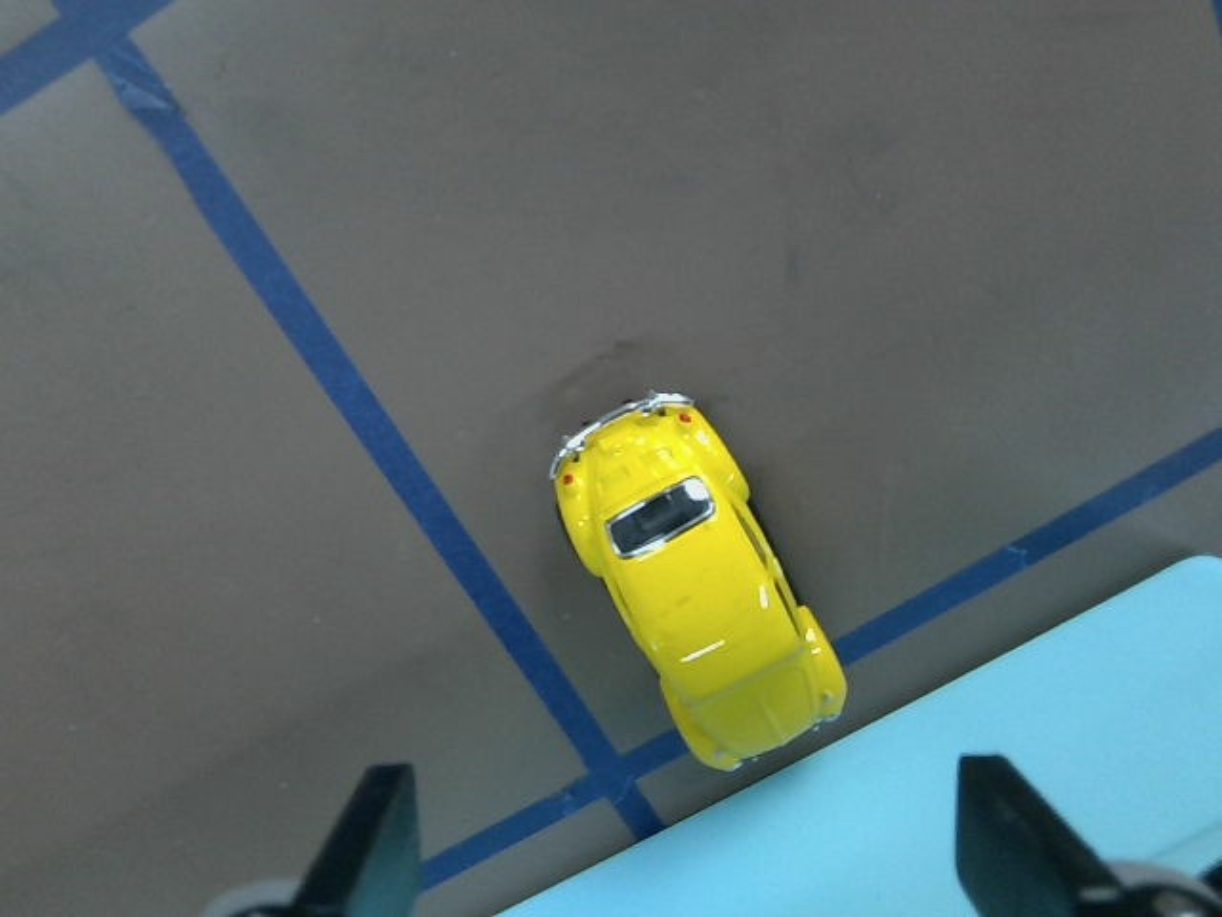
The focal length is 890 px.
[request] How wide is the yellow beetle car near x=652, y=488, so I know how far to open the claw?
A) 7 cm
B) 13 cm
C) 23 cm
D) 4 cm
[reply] D
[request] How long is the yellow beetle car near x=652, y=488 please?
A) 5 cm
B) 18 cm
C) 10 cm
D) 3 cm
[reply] C
